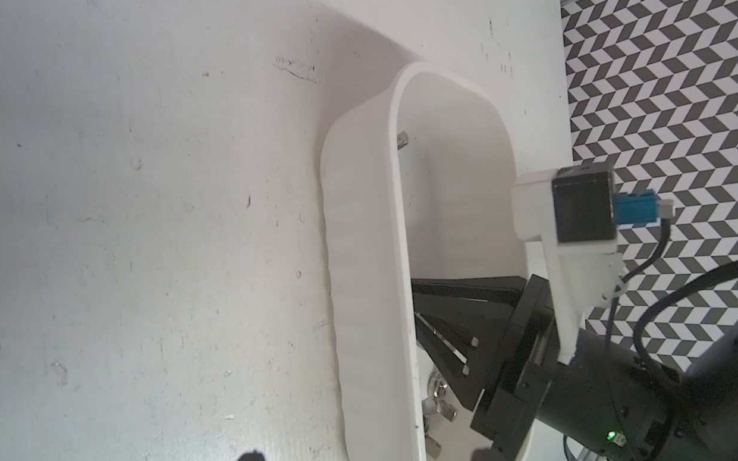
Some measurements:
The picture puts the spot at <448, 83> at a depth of 10 in.
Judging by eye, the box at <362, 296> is 8 in from the camera.
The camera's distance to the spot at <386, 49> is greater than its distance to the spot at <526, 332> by 3 in.
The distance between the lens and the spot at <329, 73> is 10 in.
